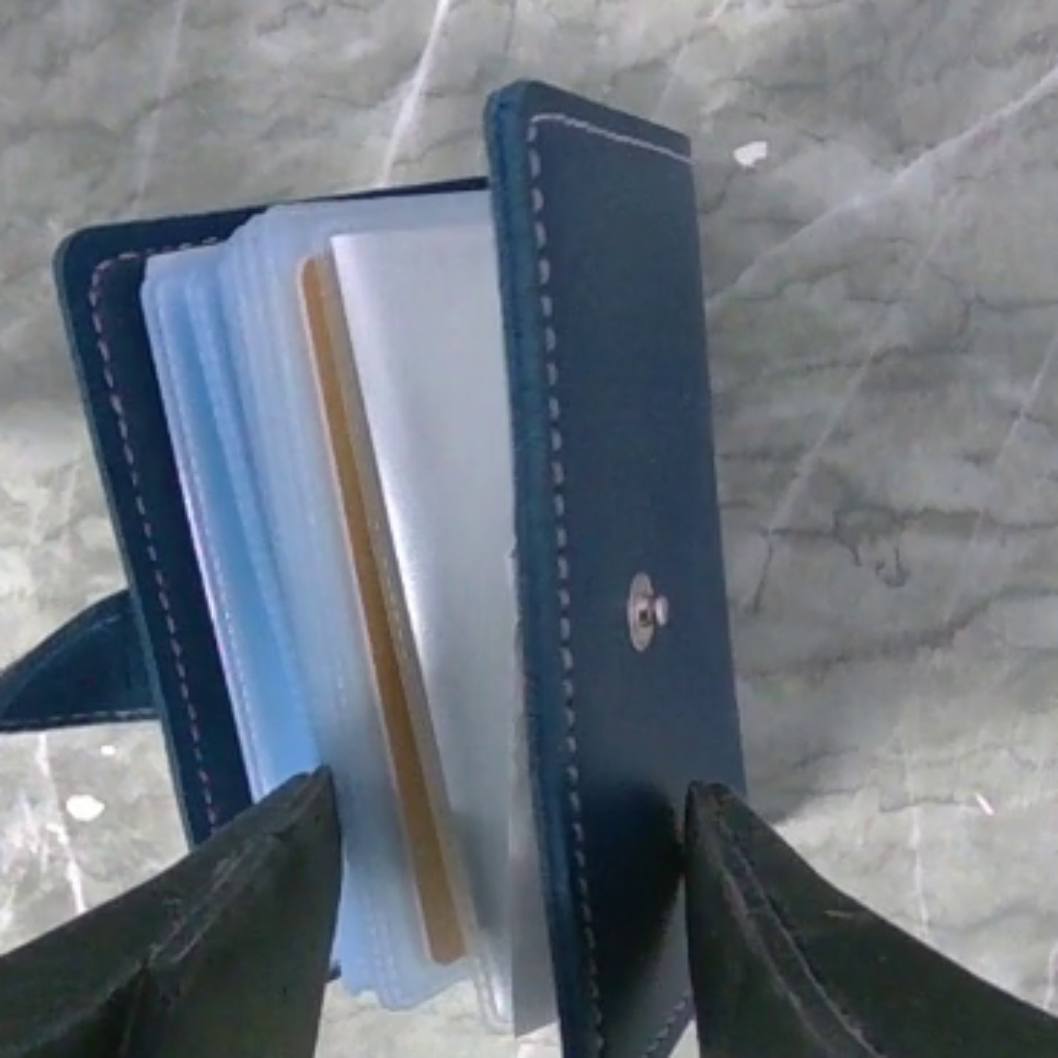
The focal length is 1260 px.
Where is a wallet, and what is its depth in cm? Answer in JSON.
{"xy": [394, 365], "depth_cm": 12.6}
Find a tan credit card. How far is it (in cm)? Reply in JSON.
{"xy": [403, 703], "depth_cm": 14.0}
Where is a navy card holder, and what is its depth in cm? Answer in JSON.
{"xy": [614, 515], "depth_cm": 13.2}
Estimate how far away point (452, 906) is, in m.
0.148
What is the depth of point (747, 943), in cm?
9.6
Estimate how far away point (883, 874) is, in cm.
19.4
